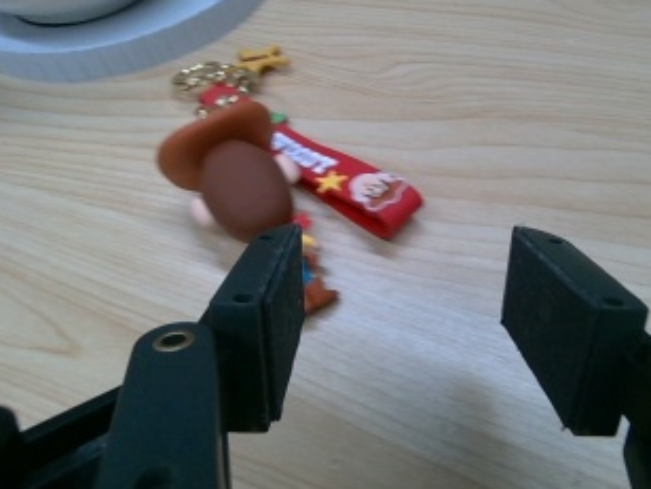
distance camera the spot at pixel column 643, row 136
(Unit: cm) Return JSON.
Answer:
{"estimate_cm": 16.2}
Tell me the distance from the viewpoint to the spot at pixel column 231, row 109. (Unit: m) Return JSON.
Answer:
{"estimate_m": 0.145}
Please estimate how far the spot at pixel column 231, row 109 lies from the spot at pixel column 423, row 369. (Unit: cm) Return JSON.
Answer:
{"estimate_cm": 9.7}
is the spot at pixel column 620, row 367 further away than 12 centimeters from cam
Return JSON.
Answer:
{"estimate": false}
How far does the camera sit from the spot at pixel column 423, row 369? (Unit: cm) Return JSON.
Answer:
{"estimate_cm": 12.5}
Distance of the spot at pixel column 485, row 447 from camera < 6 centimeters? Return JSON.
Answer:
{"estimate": false}
